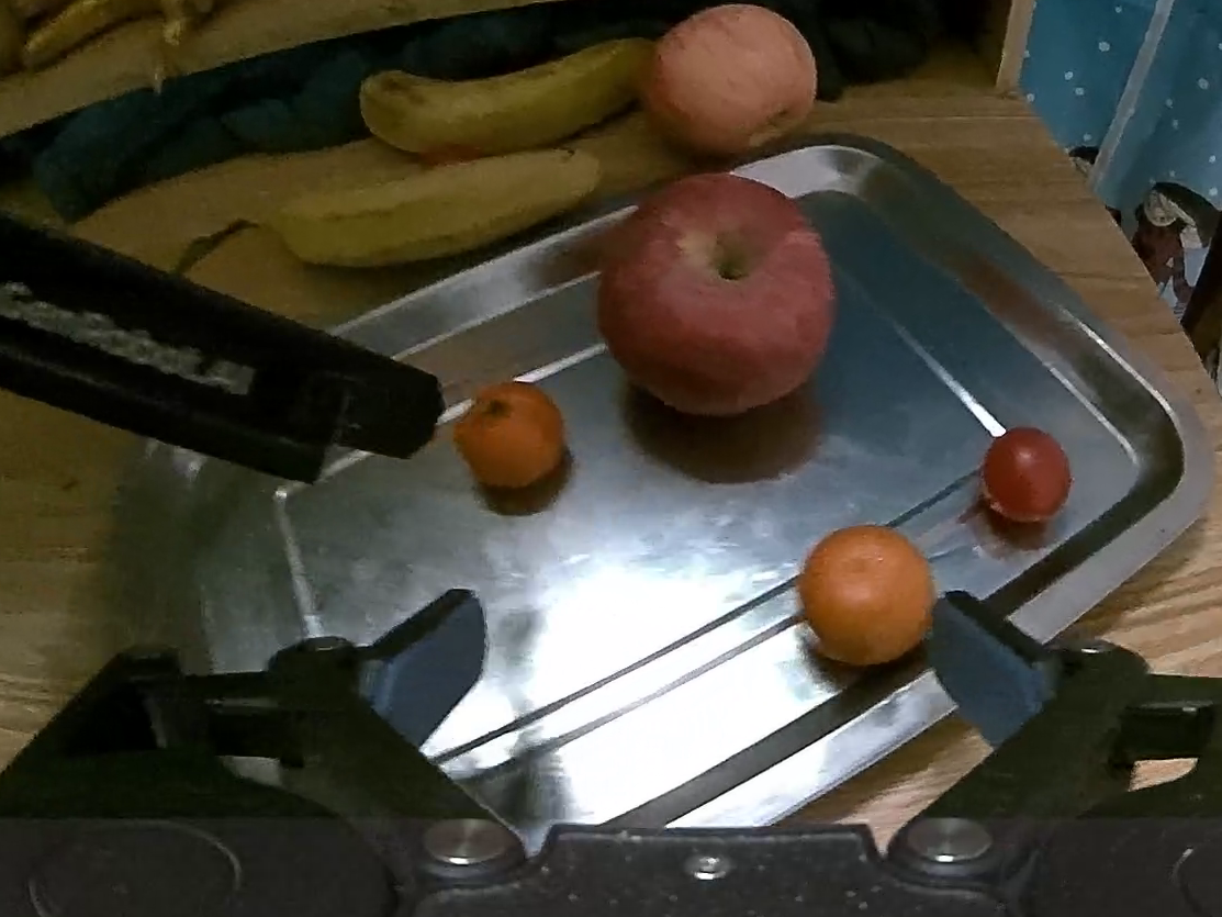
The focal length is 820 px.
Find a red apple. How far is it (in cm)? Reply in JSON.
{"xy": [714, 311], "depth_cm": 20.5}
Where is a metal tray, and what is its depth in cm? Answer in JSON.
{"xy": [653, 683], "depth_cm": 19.0}
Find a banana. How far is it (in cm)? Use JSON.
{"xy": [439, 212], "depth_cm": 25.4}
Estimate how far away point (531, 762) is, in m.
0.177
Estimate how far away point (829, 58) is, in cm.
34.7
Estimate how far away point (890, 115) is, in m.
0.343
